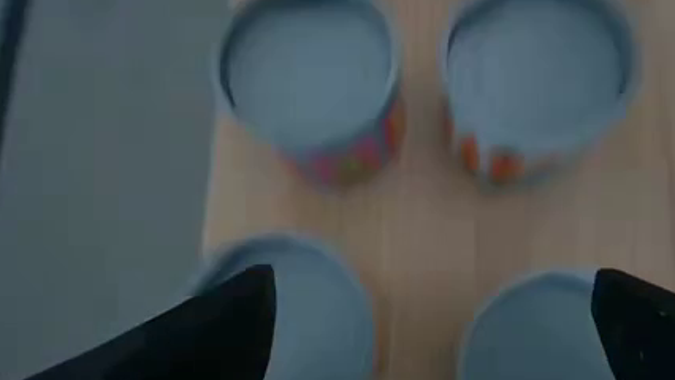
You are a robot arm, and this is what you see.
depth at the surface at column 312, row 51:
0.179m.
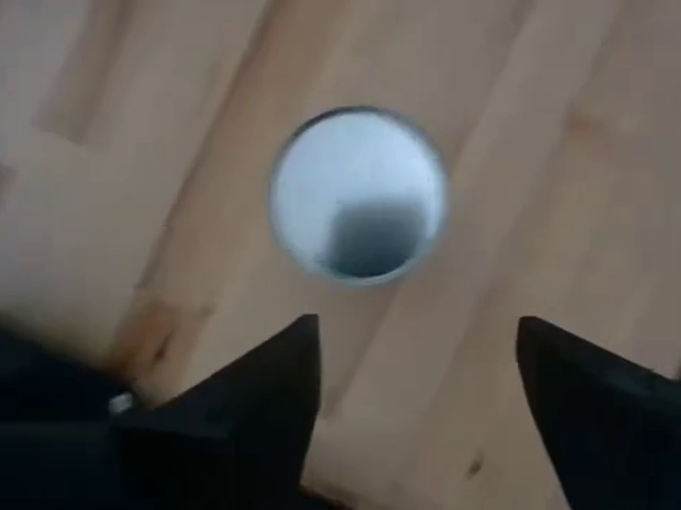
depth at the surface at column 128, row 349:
0.291m.
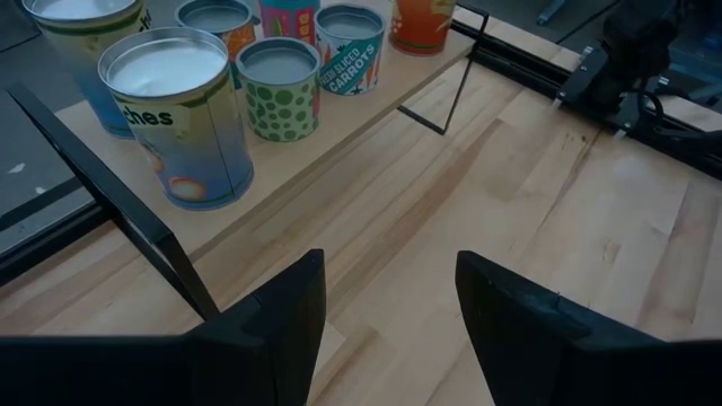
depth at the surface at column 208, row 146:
0.219m.
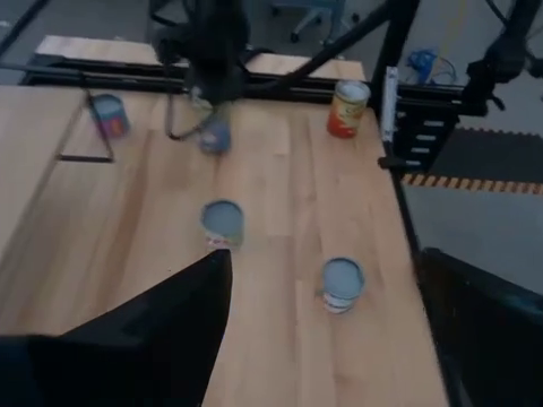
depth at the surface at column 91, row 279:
0.542m.
